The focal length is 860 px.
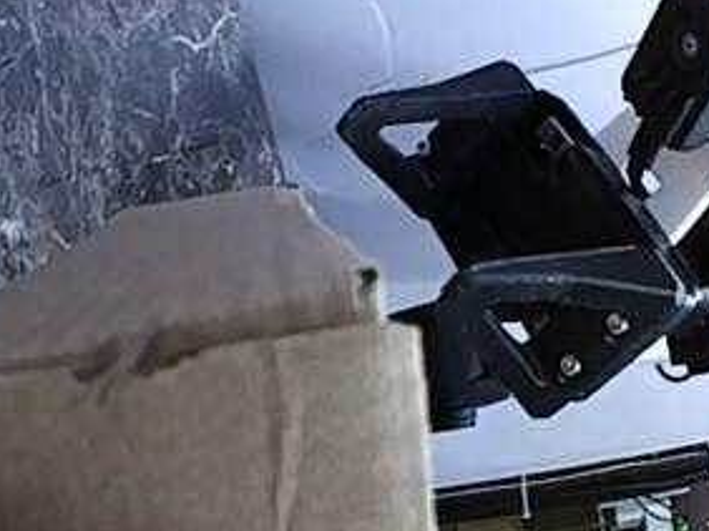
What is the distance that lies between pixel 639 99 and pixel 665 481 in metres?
0.666

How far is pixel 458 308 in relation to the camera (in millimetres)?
231

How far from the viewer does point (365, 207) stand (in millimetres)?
815

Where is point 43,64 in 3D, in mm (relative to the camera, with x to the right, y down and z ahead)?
(-127, -84, 334)

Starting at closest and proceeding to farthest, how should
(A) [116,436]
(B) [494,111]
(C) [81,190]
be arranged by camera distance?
(A) [116,436], (B) [494,111], (C) [81,190]

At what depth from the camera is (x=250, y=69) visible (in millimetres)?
684

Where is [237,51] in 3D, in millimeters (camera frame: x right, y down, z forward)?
(-89, -167, 659)

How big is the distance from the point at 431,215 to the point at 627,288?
0.313 ft

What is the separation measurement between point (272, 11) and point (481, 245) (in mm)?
516

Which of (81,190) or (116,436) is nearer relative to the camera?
(116,436)

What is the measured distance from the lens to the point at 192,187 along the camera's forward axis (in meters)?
0.489

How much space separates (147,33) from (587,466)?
633 millimetres

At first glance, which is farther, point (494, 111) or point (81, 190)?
point (81, 190)

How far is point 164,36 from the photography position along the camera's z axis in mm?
495

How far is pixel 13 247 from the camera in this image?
0.288 meters

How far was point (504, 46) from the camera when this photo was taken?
2.493 feet

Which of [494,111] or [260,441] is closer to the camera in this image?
[260,441]

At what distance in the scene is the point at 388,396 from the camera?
0.226ft

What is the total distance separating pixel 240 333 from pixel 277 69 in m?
0.743

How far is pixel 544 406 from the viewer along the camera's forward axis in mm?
275

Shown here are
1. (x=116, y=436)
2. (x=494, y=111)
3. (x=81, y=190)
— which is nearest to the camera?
(x=116, y=436)

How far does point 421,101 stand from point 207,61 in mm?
332

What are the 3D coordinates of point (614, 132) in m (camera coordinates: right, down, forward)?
(0.097, -0.048, 0.309)
